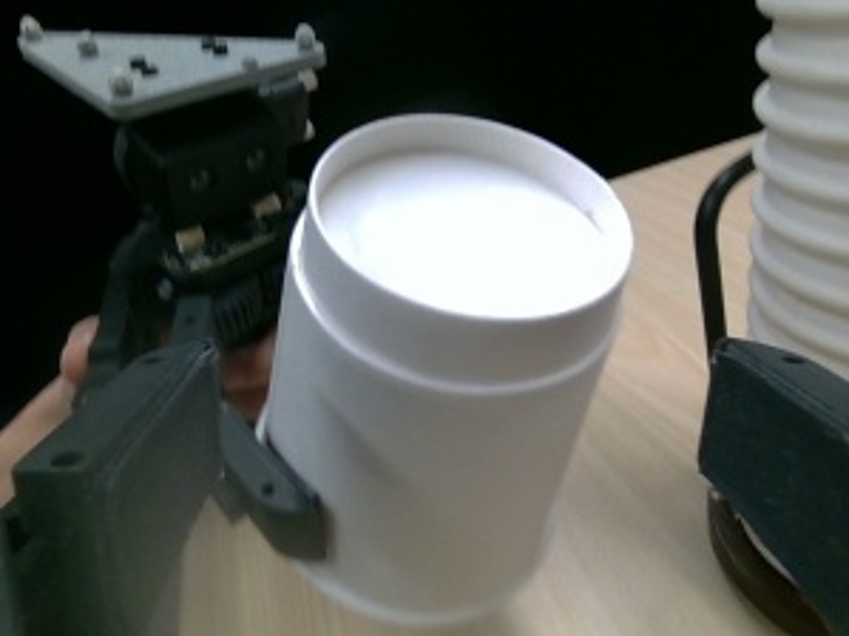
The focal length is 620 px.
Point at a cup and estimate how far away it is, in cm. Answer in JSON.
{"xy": [461, 245], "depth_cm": 11.0}
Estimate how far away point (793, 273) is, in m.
0.151
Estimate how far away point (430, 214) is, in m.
0.114
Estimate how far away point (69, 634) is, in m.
0.064
